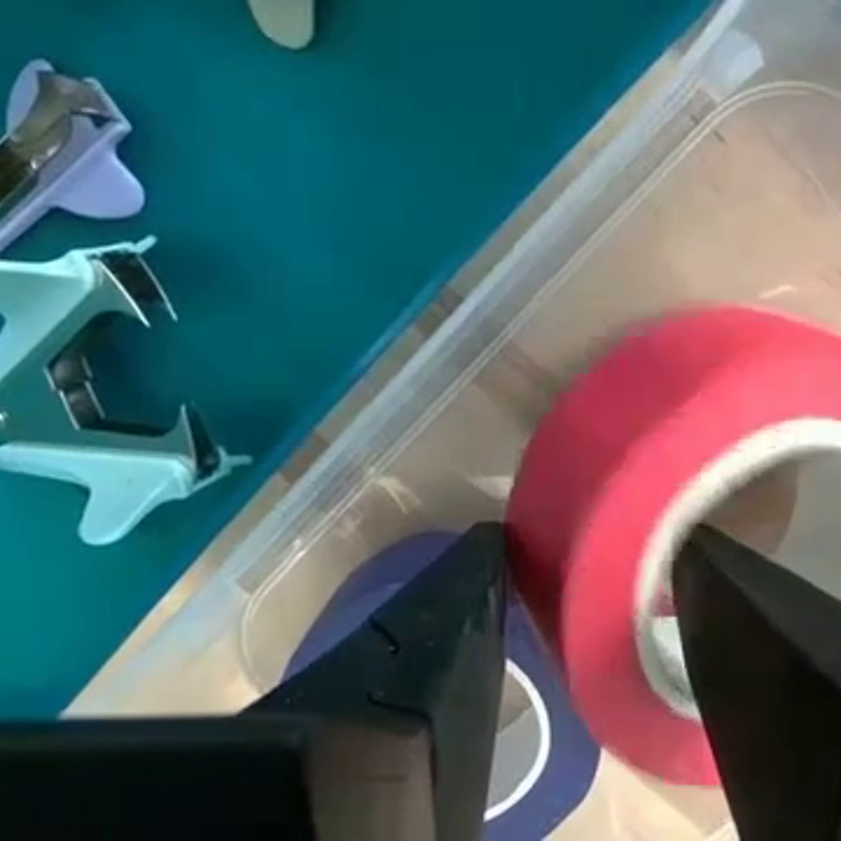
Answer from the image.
A horizontal line sweeps down the photo from the top edge. Which of the red tape roll located at (772, 445) or the purple roll located at (524, 737) does it touch first?
=> The red tape roll.
If this photo were rotated 90 degrees clockwise, would the red tape roll located at (772, 445) end up nearer the bottom or top?
=> Bottom.
Trimming the image upward from its lower edge, which of the purple roll located at (524, 737) or the red tape roll located at (772, 445) is the first to be trimmed off?
=> The purple roll.
Counting pixel columns from the left edge, does the red tape roll located at (772, 445) sit in a higher-numbered column than the purple roll located at (524, 737)?
=> Yes.
Which of the red tape roll located at (772, 445) or the purple roll located at (524, 737) would a ball rolled straight from the camera at constant speed take longer to hit, if aimed at each in turn?
=> The purple roll.
